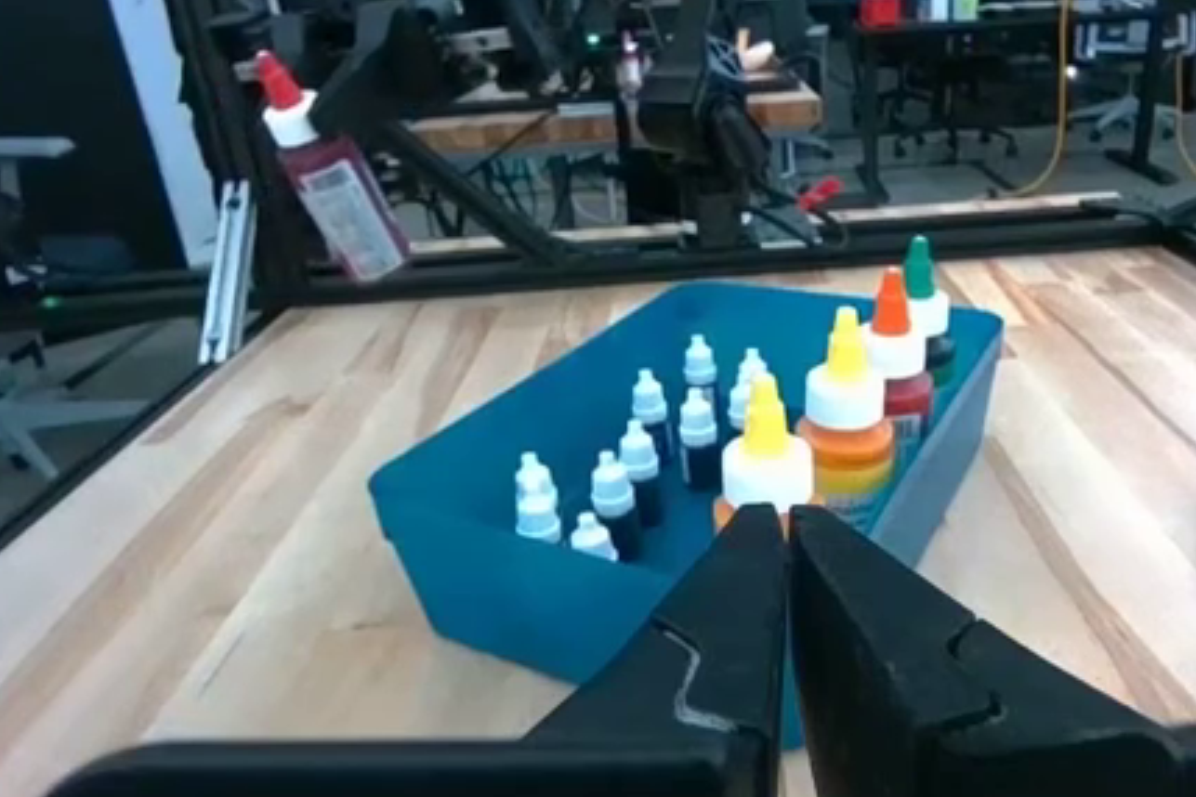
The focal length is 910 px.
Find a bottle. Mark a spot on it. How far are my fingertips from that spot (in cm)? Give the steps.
Where the fingertips would meet: pixel (801, 558), depth ≈ 10.9 cm
Bottle: pixel (330, 171), depth ≈ 42.6 cm
Ahead = object depth - fingertip depth = 42.6 - 10.9 = 31.7 cm
Right of the fingertips ≈ -19.0 cm
Down from the fingertips ≈ -12.8 cm
Distance = √(ahead² + right² + down²) = √(31.7² + (-19.0)² + (-12.8)²) = 39.1 cm
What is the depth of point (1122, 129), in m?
3.775
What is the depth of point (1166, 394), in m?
0.498
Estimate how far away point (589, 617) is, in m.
0.291
